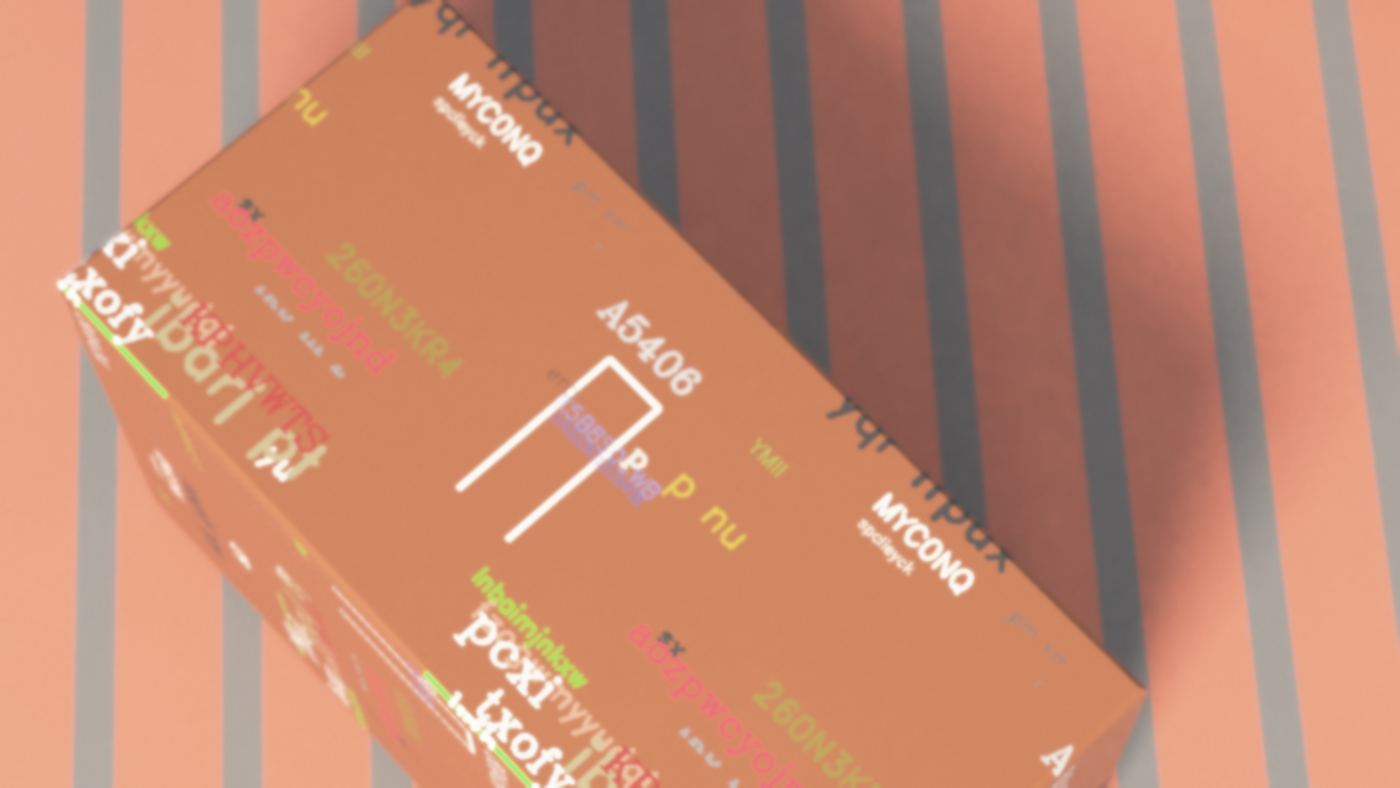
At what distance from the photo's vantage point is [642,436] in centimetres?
37.1

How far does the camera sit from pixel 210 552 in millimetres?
438

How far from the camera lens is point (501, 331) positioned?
376 millimetres

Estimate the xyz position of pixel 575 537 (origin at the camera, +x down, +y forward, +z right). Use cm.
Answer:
(1.6, 36.7, -1.4)

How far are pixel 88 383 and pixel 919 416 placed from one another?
0.11m

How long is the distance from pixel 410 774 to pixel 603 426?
0.261 feet

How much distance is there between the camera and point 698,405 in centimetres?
37.3

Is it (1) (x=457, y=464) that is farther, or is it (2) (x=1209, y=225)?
(2) (x=1209, y=225)

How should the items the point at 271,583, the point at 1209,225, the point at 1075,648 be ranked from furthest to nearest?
1. the point at 1209,225
2. the point at 271,583
3. the point at 1075,648

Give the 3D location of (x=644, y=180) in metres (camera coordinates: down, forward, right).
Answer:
(-0.030, 0.466, -0.008)

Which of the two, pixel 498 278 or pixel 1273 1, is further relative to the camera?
pixel 1273 1

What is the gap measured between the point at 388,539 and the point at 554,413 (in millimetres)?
23

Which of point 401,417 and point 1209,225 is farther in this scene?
point 1209,225

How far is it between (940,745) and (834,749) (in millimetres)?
11

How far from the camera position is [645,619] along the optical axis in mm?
363

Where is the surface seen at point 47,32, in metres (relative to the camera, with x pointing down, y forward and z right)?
(-0.052, 0.475, -0.093)

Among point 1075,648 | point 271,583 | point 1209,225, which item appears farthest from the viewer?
point 1209,225

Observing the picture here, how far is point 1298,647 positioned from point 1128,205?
67mm

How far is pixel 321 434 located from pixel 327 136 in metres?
0.04

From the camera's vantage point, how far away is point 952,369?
45.5cm

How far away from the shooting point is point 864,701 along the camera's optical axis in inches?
14.17

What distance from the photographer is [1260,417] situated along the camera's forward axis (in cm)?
45.2

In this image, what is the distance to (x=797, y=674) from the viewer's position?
0.36 m
